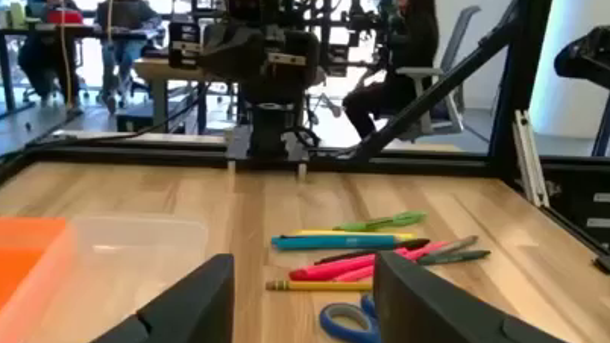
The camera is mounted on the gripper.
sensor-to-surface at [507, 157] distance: 78cm
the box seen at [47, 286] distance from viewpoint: 38cm
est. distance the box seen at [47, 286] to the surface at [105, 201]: 23cm
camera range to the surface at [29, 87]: 383cm
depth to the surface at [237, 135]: 80cm
